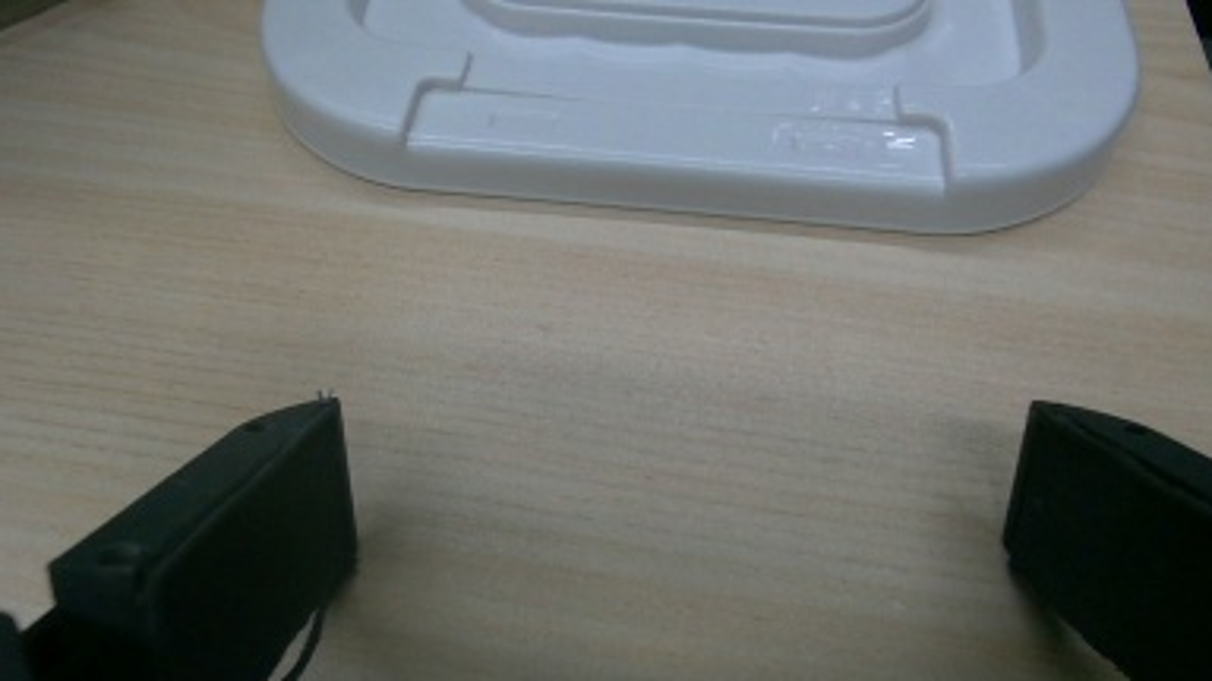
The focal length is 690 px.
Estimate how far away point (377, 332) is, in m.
0.115
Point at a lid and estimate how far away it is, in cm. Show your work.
Pixel: (705, 96)
Opposite edges: (285, 116), (1128, 116)
Apparent size = 1128 - 285 = 843 px
True size ≈ 15.3 cm
Depth = focal length · true size / apparent size = 690 · 15.3 / 843 = 12.5 cm
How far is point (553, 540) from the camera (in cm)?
9.9
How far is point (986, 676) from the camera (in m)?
0.090
